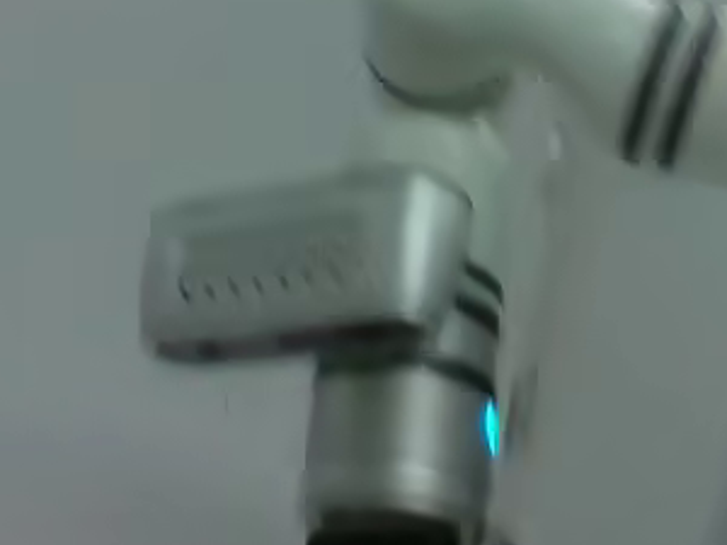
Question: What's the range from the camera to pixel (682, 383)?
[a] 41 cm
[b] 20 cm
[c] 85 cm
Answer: [c] 85 cm

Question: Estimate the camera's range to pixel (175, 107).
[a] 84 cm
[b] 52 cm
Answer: [a] 84 cm

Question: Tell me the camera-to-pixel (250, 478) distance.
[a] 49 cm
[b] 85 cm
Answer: [b] 85 cm

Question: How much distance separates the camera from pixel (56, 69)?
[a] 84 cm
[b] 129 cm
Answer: [a] 84 cm

